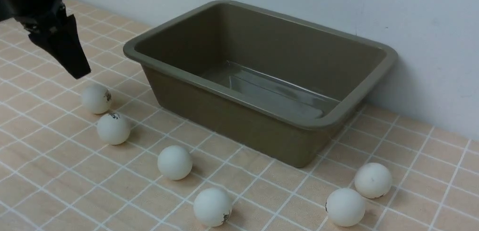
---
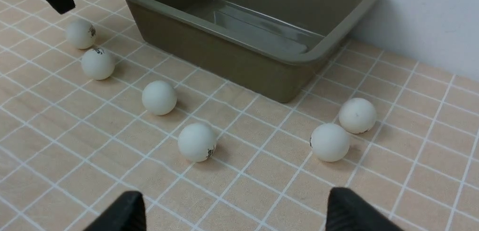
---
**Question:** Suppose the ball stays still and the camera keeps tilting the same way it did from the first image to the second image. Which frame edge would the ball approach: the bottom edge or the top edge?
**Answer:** The top edge

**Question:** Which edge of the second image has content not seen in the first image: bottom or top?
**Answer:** Bottom

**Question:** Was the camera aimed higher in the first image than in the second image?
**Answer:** Yes

